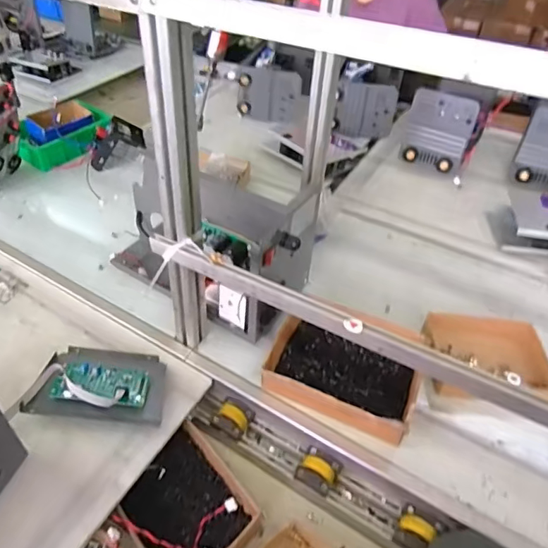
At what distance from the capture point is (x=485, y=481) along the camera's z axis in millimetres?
705

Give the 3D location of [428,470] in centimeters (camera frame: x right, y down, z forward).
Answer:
(20.9, 26.8, 70.2)

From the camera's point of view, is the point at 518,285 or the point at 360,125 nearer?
the point at 518,285

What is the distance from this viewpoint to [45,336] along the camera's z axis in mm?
820

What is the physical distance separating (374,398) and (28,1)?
182.4 cm

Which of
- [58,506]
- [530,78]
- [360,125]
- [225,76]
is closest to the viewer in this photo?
[530,78]

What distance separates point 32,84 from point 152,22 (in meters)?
1.276

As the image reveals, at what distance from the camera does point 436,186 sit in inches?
48.57

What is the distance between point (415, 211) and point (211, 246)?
58.2 cm

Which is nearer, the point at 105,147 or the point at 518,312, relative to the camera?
the point at 518,312

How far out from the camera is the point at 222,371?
31.65 inches

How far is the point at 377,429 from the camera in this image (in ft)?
2.368

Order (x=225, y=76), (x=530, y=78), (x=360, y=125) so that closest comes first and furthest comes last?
(x=530, y=78) < (x=360, y=125) < (x=225, y=76)

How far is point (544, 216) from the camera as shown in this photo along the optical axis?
106.8 cm

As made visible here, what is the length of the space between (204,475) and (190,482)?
22 millimetres

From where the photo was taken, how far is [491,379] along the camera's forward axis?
502mm

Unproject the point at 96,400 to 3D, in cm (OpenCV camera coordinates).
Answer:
(-26.5, 18.8, 70.6)

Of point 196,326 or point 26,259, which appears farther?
point 26,259

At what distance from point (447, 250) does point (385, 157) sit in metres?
0.397

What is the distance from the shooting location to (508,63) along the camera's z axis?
1.076ft

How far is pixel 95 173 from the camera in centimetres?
111.7

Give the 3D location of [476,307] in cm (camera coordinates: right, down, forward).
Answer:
(37.8, 6.0, 94.9)

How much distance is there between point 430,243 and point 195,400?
635mm
